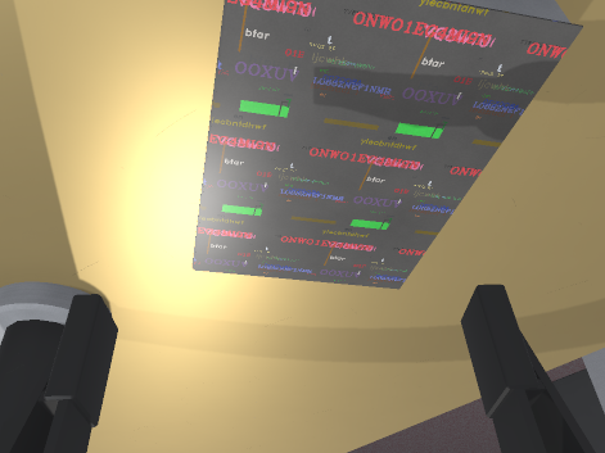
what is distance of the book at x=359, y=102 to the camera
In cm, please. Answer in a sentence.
The book at x=359, y=102 lies at roughly 21.1 cm from the camera.

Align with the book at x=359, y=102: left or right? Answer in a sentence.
Measured against the claw, the book at x=359, y=102 lies right.

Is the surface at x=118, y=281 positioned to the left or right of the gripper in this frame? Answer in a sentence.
Aligning the TCP with the surface at x=118, y=281 requires a shift to the left.

